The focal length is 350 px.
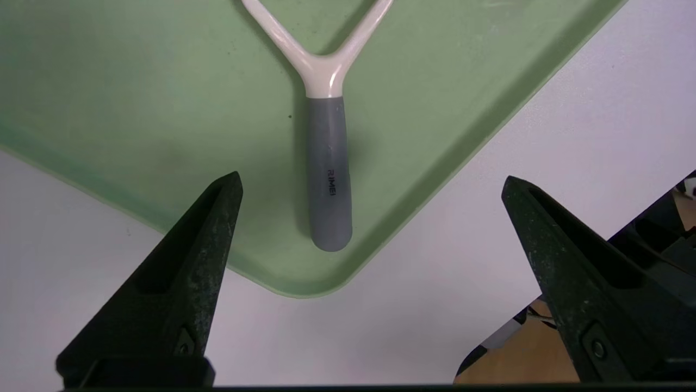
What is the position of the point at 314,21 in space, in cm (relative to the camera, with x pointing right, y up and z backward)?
(-1.5, 8.0, -15.7)

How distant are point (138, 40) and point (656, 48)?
25.7cm

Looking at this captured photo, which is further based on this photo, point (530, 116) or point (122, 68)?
point (530, 116)

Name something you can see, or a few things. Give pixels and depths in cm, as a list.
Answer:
- peeler (328,163): 16.7 cm

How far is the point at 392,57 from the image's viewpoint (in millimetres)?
169

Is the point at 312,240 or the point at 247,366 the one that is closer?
the point at 312,240

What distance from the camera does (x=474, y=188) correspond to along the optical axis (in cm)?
20.8

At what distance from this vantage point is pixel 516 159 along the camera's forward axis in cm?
20.3

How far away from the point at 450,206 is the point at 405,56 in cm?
9.2

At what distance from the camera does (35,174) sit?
174 mm

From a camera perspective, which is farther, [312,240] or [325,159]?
[312,240]

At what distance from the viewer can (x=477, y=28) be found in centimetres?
16.8

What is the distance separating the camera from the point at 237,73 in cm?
16.4

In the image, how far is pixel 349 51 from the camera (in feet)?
0.51

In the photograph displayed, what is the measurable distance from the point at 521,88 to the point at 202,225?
170 mm

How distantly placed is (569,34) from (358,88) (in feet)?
0.36

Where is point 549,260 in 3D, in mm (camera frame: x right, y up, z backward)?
(55, -17, -95)

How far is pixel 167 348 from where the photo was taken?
66mm
